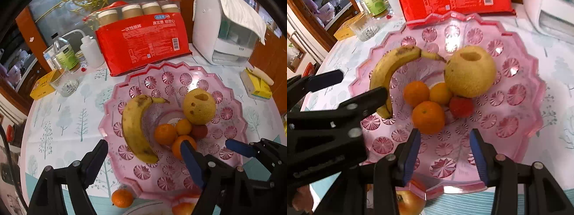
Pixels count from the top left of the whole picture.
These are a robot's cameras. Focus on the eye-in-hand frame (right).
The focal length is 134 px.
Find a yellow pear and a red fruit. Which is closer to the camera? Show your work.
Yellow pear: pixel (470, 72), depth ≈ 14.5 cm
Red fruit: pixel (461, 107), depth ≈ 17.1 cm
Depths: 14.5 < 17.1
Closer: yellow pear
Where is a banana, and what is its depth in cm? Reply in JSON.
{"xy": [388, 69], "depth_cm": 18.9}
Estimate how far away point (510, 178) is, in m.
0.053
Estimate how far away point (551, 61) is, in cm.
20.4
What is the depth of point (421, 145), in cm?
16.5
